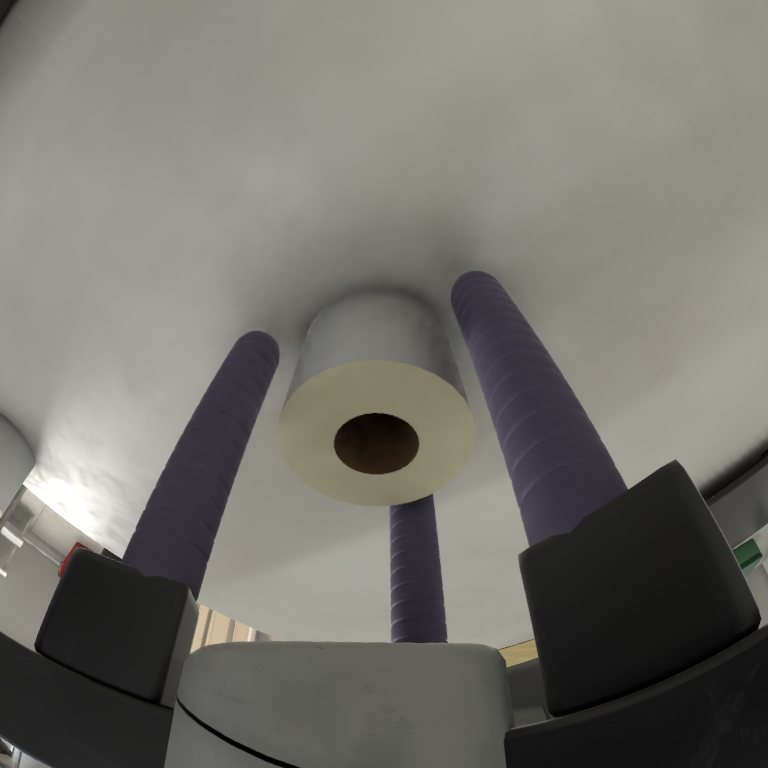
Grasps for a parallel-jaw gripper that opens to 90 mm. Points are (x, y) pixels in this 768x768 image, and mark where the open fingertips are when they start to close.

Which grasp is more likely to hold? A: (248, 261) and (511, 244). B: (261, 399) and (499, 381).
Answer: B

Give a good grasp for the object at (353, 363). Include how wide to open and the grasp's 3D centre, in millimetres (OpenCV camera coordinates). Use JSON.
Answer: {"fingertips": [[267, 386], [488, 385]], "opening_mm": 80, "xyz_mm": [-2, 1, 135]}

